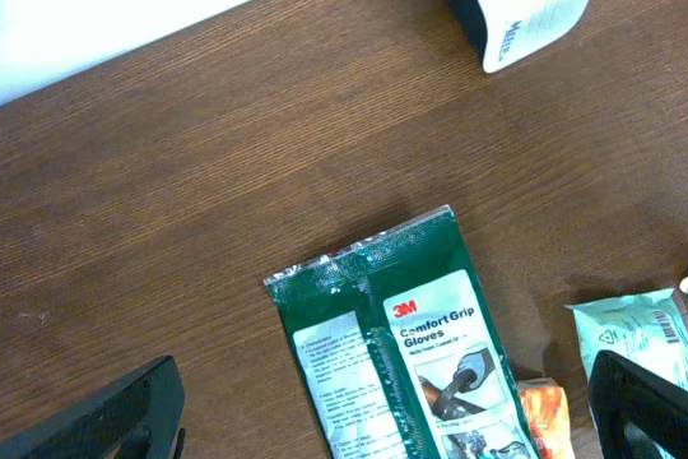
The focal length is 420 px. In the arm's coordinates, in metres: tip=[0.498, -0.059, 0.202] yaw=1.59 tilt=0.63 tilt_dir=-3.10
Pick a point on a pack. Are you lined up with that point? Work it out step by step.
Pack: at (400, 355)
Going straight down, the gripper lands at: (391, 327)
Offset right in the picture ≈ 0.007 m
Offset up in the picture ≈ -0.018 m
Picture right, in the arm's axes = (cos(yaw), sin(yaw)) = (cos(1.59), sin(1.59)) = (-0.019, 1.000)
Picture up, in the arm's axes = (-sin(yaw), cos(yaw)) = (-1.000, -0.019)
Move = offset right * picture right + offset up * picture up = 0.007 * (-0.019, 1.000) + (-0.018) * (-1.000, -0.019) = (0.018, 0.007) m
Target = tip + move = (0.498, -0.059) + (0.018, 0.007) = (0.516, -0.052) m
Distance to move = sqrt(0.018^2 + 0.007^2) = 0.019 m
Lined up (within 0.02 m)? 0.019 < 0.02, so yes
